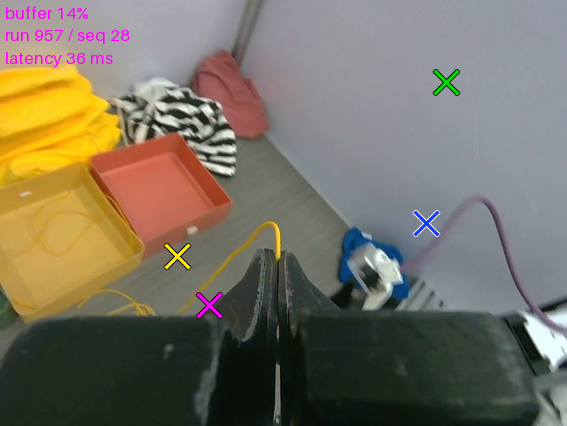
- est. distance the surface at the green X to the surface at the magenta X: 57.2 cm
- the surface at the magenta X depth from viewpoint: 60.1 cm
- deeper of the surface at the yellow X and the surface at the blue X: The surface at the blue X
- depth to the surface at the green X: 61.2 cm
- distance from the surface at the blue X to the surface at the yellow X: 52.2 cm
